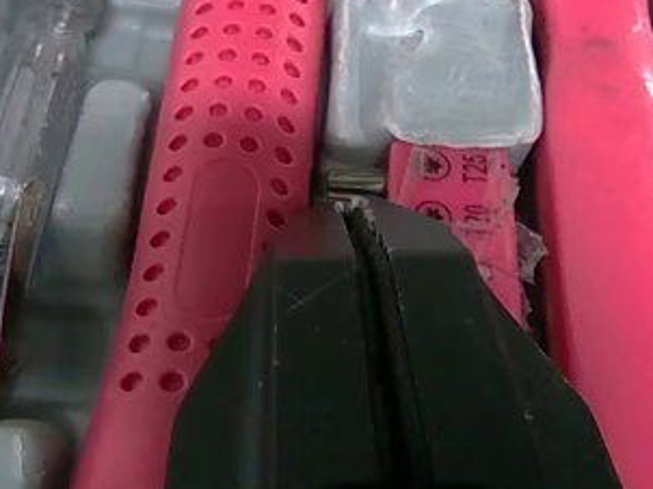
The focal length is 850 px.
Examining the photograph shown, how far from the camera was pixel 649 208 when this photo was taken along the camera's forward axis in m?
0.103

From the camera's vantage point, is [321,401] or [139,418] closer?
[321,401]

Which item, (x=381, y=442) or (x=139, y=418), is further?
(x=139, y=418)

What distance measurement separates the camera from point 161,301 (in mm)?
95

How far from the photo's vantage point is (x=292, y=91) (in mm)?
110

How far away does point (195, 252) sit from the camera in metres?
0.097

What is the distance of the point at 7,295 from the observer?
0.099 m

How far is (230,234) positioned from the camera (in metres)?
0.099

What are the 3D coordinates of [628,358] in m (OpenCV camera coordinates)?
(0.032, 0.012, 0.094)

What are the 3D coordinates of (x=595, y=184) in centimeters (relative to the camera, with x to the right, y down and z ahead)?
(3.3, -0.7, 10.5)

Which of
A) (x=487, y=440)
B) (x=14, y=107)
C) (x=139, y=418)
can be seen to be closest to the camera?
(x=487, y=440)

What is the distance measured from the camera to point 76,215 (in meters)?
0.107

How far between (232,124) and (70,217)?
2.4 cm

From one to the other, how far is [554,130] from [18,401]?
0.244ft

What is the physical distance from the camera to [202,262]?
97mm

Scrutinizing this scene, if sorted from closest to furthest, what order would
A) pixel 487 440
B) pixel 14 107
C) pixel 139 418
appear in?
1. pixel 487 440
2. pixel 139 418
3. pixel 14 107

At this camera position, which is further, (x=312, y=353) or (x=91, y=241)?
(x=91, y=241)

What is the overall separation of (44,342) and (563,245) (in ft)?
0.212

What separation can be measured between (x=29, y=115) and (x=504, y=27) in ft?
0.217

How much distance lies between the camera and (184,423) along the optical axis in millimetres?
67

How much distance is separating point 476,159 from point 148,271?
43 mm

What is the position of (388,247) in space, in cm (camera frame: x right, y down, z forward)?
(0.6, 0.0, 8.1)

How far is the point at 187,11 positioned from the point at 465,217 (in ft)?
0.158
